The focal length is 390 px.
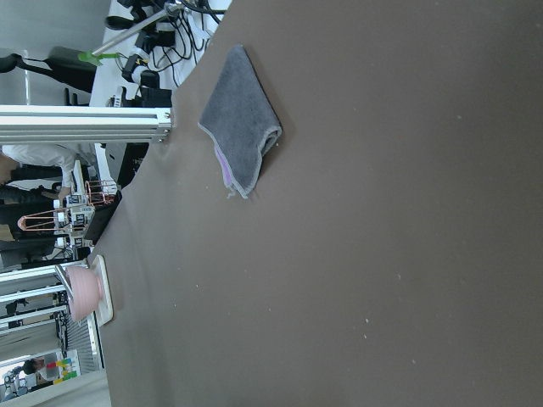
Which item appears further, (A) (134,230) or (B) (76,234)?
(B) (76,234)

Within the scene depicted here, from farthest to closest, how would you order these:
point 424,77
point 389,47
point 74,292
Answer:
point 74,292 > point 389,47 > point 424,77

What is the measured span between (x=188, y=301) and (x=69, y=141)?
1.036ft

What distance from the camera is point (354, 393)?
1.126 feet

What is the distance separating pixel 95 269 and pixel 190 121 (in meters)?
1.071

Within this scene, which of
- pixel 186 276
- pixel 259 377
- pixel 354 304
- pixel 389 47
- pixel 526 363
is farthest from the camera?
pixel 186 276

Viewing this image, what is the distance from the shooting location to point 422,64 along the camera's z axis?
0.836 feet

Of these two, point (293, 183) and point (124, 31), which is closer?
point (293, 183)

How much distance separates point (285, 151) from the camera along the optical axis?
0.391 meters

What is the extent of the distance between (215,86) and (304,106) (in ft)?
0.496

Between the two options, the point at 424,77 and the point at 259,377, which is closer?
the point at 424,77

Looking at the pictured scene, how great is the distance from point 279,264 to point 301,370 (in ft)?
0.365

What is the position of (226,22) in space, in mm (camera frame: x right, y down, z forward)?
(-53, -210, 457)

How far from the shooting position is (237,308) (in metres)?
0.516

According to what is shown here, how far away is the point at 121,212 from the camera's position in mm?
1014

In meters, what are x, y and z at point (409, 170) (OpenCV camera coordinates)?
(0.095, -0.022, 0.272)

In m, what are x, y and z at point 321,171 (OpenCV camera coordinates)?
(0.044, -0.027, 0.349)

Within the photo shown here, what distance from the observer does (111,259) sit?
1208mm

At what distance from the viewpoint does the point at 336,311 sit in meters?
0.352

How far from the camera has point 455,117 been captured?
0.240 m

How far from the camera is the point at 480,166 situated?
0.757 ft

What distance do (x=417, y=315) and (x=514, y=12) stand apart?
0.197 meters

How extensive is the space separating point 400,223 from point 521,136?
9.7 centimetres
